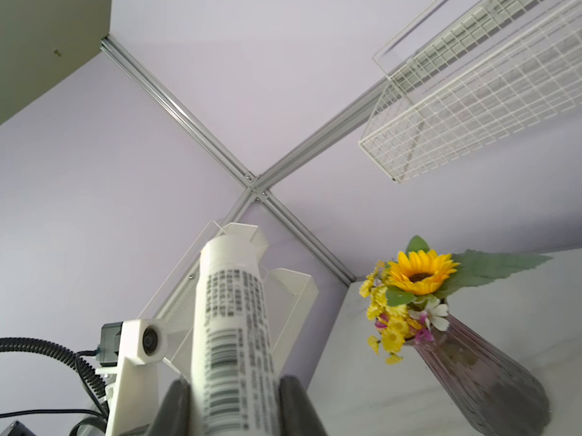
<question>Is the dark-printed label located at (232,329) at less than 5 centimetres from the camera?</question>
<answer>no</answer>
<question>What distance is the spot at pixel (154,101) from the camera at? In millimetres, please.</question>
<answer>It's about 842 millimetres away.</answer>
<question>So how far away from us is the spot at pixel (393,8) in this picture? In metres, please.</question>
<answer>Roughly 0.487 metres from the viewpoint.</answer>
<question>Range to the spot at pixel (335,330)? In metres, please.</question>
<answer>About 0.929 metres from the camera.</answer>
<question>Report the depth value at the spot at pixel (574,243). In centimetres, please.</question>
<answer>Roughly 64.7 centimetres.</answer>
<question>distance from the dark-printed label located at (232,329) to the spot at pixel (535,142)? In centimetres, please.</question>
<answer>Roughly 61.3 centimetres.</answer>
